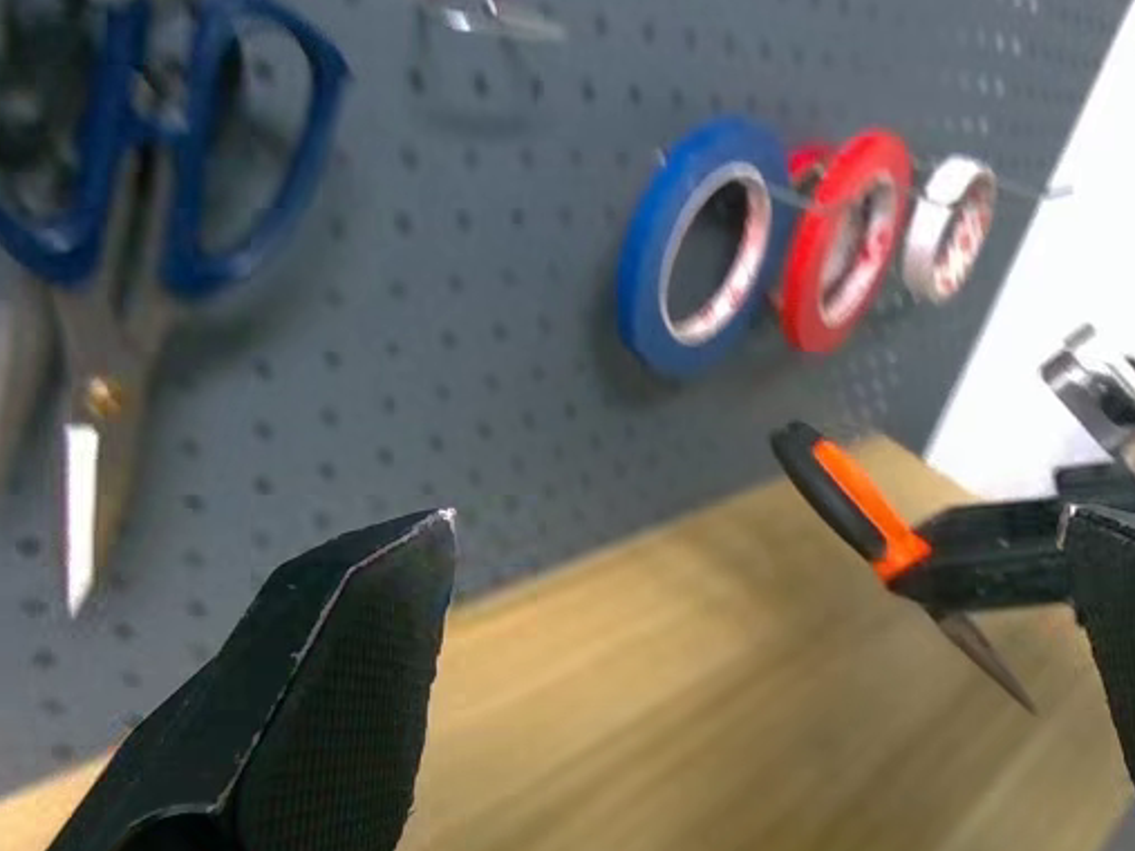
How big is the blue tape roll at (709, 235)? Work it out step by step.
Physical span: about 11.0 cm
Edges: (646, 362), (763, 128)
Span in the image = sqrt((763 - 646)^2 + (362 - 128)^2) = 262 px
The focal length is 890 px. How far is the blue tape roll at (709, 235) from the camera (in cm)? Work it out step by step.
Distance = focal length * physical span / span in the image = 890 * 11.0 / 262 = 37.4 cm
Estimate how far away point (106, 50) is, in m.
0.183
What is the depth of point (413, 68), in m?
0.263
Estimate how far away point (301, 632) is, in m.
0.070
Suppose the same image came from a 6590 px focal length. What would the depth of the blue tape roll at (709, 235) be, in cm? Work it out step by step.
Distance = focal length * physical span / span in the image = 6590 * 11.0 / 262 = 276.7 cm
